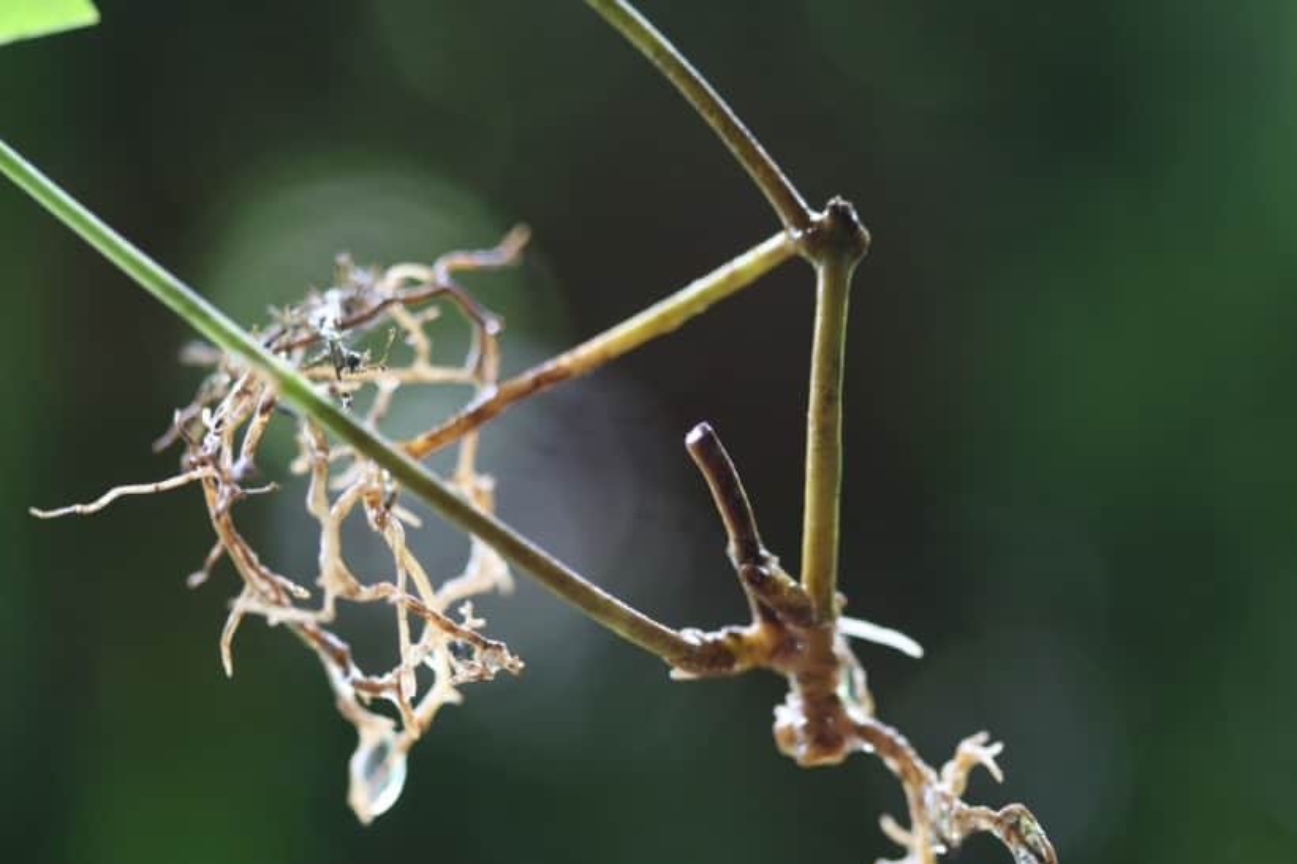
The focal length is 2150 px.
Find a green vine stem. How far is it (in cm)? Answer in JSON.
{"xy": [824, 401], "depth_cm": 10.7}
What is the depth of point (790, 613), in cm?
10.7
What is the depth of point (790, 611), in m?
0.107
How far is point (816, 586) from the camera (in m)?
0.108
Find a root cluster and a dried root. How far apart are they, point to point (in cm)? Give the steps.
Root cluster: pixel (348, 488), depth ≈ 12.1 cm
Dried root: pixel (927, 795), depth ≈ 11.0 cm
Offset in the image plane ≈ 3.4 cm
Depth offset = 12.1 − 11.0 = 1.1 cm
Straight-line distance = √(offset in the image plane² + depth offset²) = √(3.4² + 1.1²) = 3.6 cm
